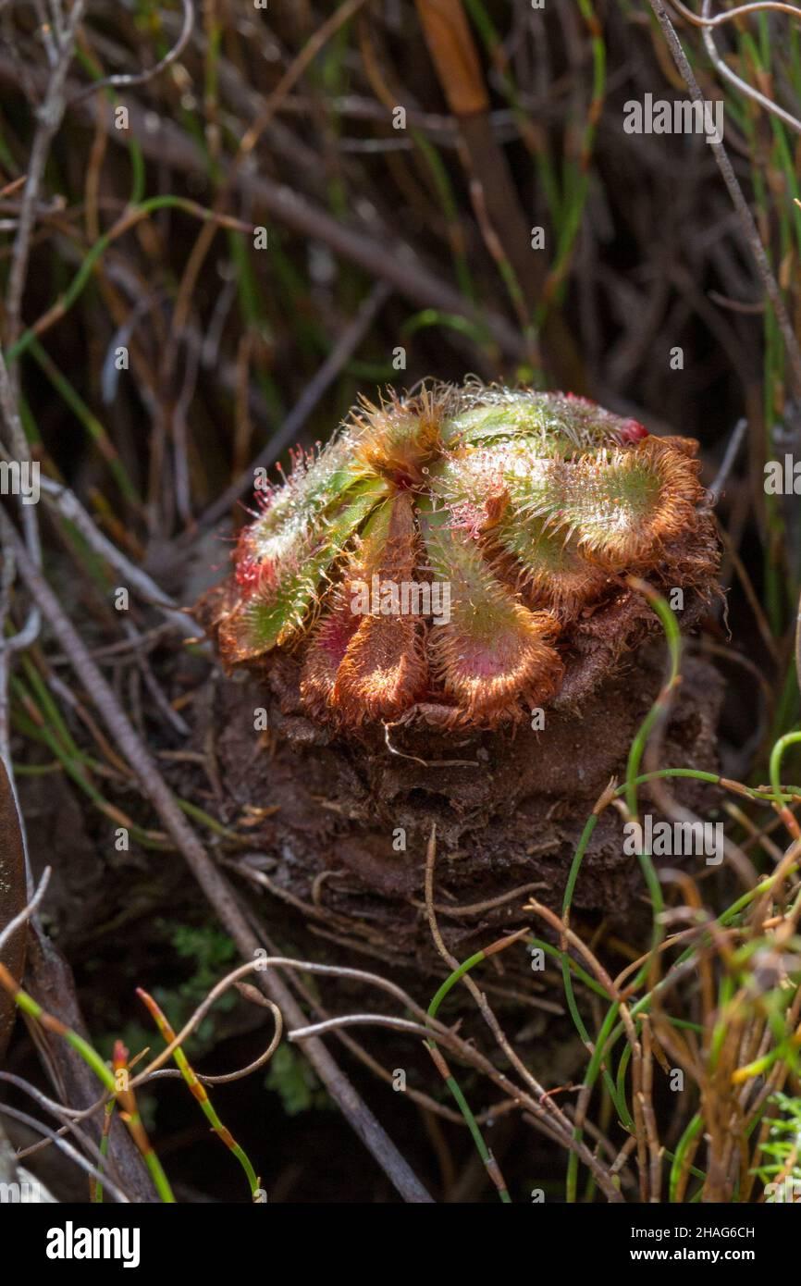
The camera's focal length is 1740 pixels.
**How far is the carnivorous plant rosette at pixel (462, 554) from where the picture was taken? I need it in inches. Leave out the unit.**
5.4

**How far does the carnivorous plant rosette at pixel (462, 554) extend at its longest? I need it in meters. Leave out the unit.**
0.040

